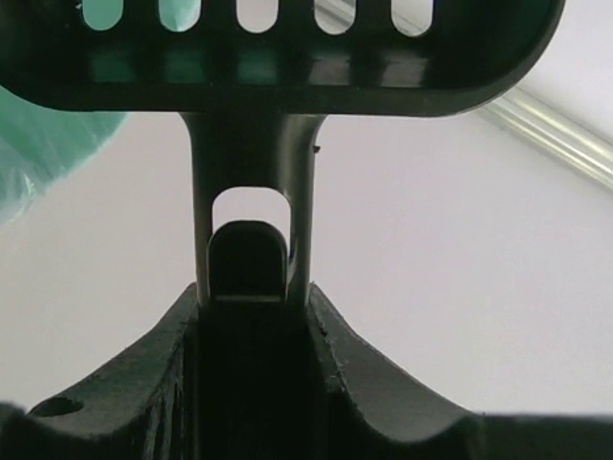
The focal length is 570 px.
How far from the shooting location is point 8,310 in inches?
17.05

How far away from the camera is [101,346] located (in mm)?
447

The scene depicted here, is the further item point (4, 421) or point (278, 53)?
point (278, 53)

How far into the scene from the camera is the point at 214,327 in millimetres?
113

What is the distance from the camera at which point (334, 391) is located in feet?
0.271

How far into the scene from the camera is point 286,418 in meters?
0.116

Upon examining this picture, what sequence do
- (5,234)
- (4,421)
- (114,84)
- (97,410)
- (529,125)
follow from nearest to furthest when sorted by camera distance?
1. (4,421)
2. (97,410)
3. (114,84)
4. (5,234)
5. (529,125)

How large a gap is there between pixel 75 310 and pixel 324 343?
39.5 centimetres

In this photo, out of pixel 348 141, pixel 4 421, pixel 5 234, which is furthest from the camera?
pixel 348 141

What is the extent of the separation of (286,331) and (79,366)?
38.0cm

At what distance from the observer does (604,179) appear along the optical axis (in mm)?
629

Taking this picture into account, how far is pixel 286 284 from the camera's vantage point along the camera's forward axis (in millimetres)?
112

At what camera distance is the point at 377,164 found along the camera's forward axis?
1.802ft

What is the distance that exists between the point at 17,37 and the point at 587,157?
2.082 feet

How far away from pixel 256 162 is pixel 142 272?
387mm

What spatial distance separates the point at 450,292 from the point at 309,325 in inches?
17.95

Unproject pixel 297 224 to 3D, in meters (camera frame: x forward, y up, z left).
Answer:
(0.110, 0.001, 0.002)

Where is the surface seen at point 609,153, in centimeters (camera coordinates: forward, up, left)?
(62.9, 8.4, -32.7)

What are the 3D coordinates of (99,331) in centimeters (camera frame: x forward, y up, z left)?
(44.8, -8.2, 16.7)

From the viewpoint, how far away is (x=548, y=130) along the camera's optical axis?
61.6cm

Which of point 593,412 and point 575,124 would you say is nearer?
point 593,412

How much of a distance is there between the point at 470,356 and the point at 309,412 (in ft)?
1.532

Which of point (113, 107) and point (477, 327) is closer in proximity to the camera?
point (113, 107)
